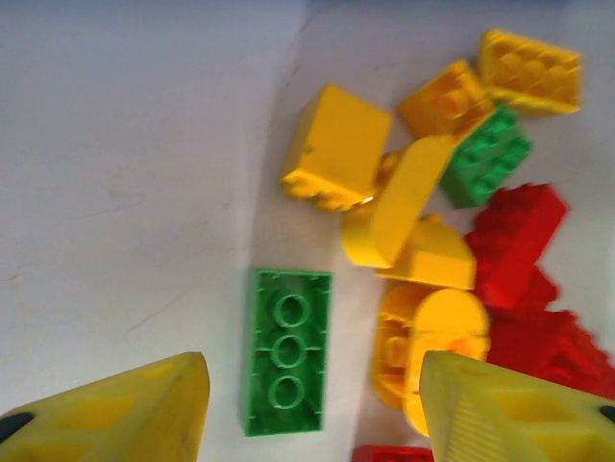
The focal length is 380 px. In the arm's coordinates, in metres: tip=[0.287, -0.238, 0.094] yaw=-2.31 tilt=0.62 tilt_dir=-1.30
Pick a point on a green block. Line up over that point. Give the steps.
Green block: pixel (282, 392)
Spot straight below the gripper: (259, 328)
Offset right in the picture ≈ 0.009 m
Offset up in the picture ≈ -0.027 m
Picture right, in the arm's axes = (cos(yaw), sin(yaw)) = (cos(-2.31), sin(-2.31)) = (-0.674, -0.739)
Picture up, in the arm's axes = (-sin(yaw), cos(yaw)) = (0.739, -0.674)
Move = offset right × picture right + offset up × picture up = 0.009 × (-0.674, -0.739) + (-0.027) × (0.739, -0.674) = (-0.026, 0.012) m
Target = tip + move = (0.287, -0.238) + (-0.026, 0.012) = (0.261, -0.226) m
Length of the move = √((-0.026)² + 0.012²) = 0.029 m
Lined up to begin with (within 0.02 m)? 0.029 ≥ 0.02, so no
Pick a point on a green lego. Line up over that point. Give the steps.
Green lego: pixel (483, 161)
Spot straight below the gripper: (259, 328)
Offset right in the picture ≈ 0.110 m
Offset up in the picture ≈ 0.073 m
Picture right, in the arm's axes = (cos(yaw), sin(yaw)) = (cos(-2.31), sin(-2.31)) = (-0.674, -0.739)
Picture up, in the arm's axes = (-sin(yaw), cos(yaw)) = (0.739, -0.674)
Move = offset right × picture right + offset up × picture up = 0.110 × (-0.674, -0.739) + 0.073 × (0.739, -0.674) = (-0.020, -0.130) m
Target = tip + move = (0.287, -0.238) + (-0.020, -0.130) = (0.267, -0.368) m
Length of the move = √((-0.020)² + (-0.130)²) = 0.132 m
Lined up to begin with (within 0.02 m)? 0.132 ≥ 0.02, so no
